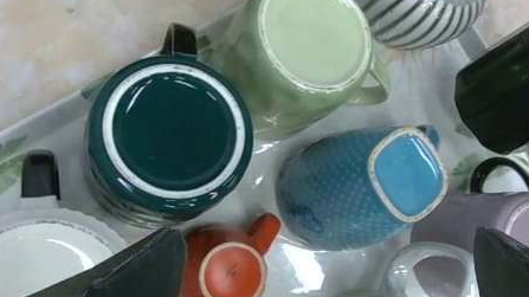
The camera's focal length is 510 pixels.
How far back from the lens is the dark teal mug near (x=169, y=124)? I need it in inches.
10.0 inches.

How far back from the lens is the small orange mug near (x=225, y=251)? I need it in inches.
11.3 inches.

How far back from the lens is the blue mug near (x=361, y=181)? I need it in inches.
11.3 inches.

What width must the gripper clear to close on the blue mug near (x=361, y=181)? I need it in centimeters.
6.9 centimeters.

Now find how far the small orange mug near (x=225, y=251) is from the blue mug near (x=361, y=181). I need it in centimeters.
8.6 centimeters.

